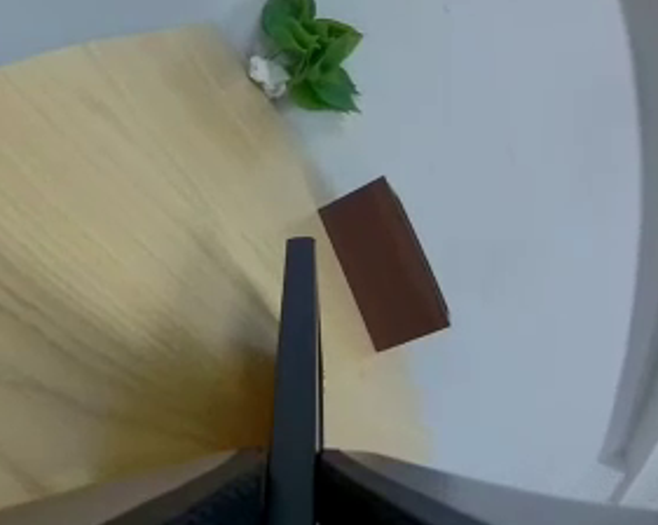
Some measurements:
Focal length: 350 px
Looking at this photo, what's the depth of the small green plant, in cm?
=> 44.3
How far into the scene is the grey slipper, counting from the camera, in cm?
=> not in frame
